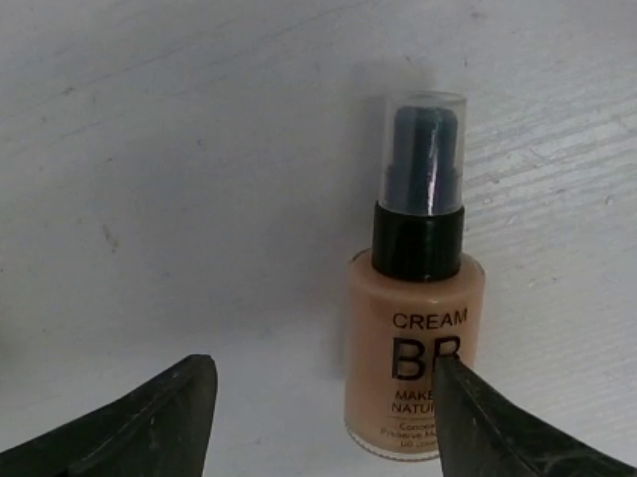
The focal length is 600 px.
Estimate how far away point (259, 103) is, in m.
0.155
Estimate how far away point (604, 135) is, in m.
0.158
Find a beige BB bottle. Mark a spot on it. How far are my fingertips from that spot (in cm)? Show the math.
Where the fingertips would meet: pixel (321, 369), depth ≈ 14.9 cm
Beige BB bottle: pixel (416, 288), depth ≈ 14.6 cm
Ahead = object depth - fingertip depth = 14.6 - 14.9 = -0.3 cm
Right of the fingertips ≈ 2.3 cm
Down from the fingertips ≈ -2.0 cm
Straight-line distance = √(ahead² + right² + down²) = √((-0.3)² + 2.3² + (-2.0)²) = 3.1 cm
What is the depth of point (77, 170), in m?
0.163
